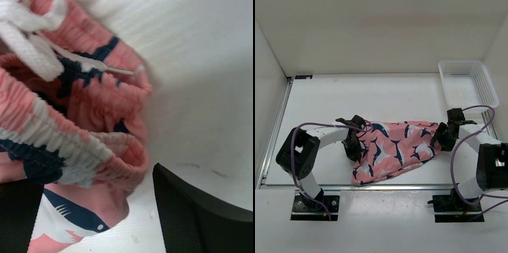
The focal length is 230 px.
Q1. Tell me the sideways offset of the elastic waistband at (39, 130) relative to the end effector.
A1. Probably 20 mm left.

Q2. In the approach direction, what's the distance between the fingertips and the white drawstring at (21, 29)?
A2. About 21 mm along the axis.

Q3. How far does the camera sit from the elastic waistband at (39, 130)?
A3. I'd estimate 88 mm.

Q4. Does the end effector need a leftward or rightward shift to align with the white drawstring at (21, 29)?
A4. Left, that's it.

